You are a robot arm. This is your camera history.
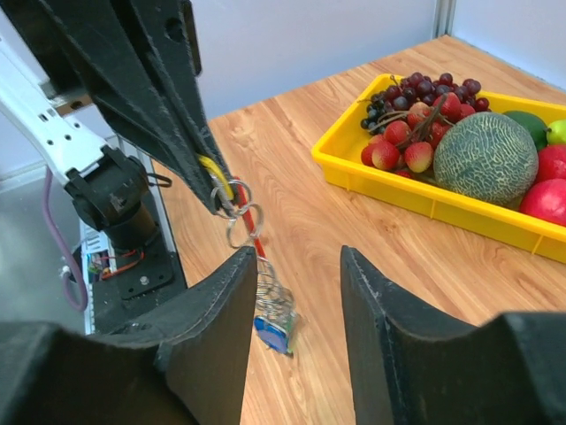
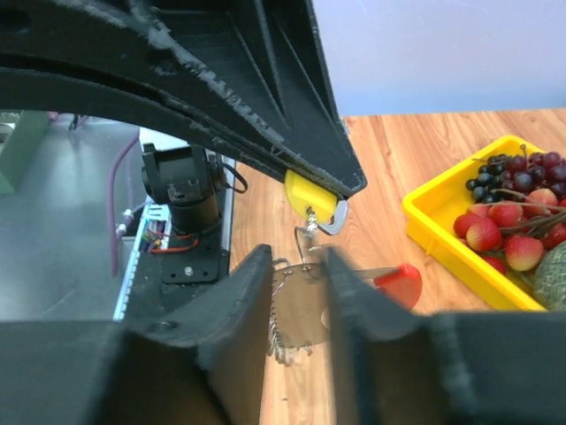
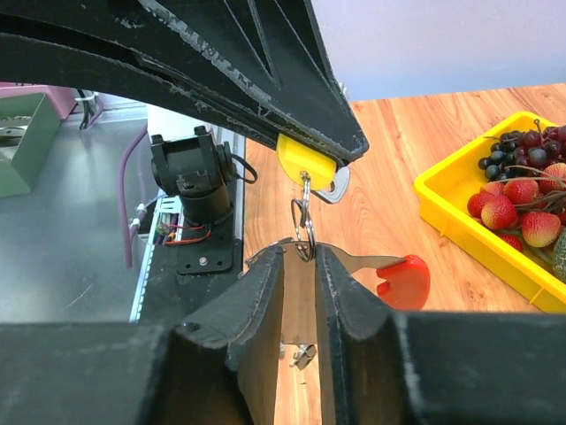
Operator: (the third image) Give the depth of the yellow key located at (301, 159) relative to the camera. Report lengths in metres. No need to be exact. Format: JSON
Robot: {"answer_m": 0.13}
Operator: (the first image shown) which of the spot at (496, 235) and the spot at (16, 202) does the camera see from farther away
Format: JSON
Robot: {"answer": "spot at (16, 202)"}
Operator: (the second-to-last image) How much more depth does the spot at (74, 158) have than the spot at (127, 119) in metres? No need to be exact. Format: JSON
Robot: {"answer_m": 0.53}
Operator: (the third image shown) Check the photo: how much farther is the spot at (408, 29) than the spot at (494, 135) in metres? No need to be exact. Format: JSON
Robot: {"answer_m": 0.13}
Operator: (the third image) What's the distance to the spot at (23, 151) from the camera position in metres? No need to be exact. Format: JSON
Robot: {"answer_m": 0.60}
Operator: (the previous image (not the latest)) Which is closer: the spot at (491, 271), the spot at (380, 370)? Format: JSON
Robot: {"answer": "spot at (380, 370)"}
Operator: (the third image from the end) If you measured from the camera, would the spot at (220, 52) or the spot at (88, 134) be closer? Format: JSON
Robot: {"answer": "spot at (88, 134)"}
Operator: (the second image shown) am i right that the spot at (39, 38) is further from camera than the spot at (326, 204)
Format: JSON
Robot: {"answer": false}
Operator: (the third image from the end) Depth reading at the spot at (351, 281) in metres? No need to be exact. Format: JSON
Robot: {"answer_m": 0.11}
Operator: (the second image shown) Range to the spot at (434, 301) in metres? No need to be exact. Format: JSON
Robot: {"answer_m": 0.45}
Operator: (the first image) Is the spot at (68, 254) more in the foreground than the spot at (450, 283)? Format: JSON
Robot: {"answer": false}
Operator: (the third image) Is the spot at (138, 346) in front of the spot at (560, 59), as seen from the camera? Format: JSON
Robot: {"answer": true}
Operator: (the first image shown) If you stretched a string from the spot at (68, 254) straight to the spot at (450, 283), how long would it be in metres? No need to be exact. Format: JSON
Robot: {"answer_m": 0.52}
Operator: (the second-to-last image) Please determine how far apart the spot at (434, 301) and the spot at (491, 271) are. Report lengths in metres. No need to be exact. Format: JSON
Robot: {"answer_m": 0.08}
